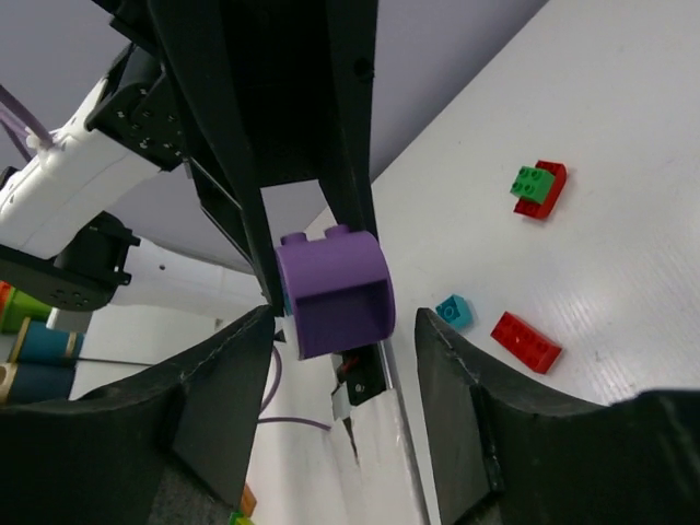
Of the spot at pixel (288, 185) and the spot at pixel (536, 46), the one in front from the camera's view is the spot at pixel (536, 46).
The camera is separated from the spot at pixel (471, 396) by 0.075m.
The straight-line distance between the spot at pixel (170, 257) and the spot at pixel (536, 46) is 0.521m.
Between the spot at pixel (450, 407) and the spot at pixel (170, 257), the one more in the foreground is the spot at pixel (450, 407).
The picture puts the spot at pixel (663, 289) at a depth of 0.351m.
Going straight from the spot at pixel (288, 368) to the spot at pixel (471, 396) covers 0.760m.
